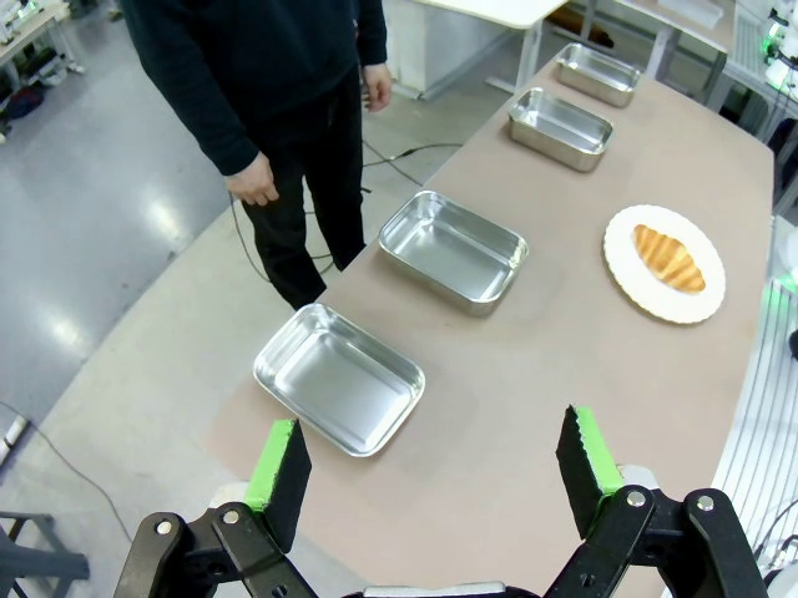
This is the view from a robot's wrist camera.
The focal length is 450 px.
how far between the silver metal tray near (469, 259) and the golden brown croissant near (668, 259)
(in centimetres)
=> roughly 30.9 centimeters
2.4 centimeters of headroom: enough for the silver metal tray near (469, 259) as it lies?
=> no
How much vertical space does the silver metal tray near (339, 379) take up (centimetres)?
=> roughly 4.7 centimeters
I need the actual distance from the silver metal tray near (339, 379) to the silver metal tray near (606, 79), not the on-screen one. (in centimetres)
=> roughly 88.8 centimeters
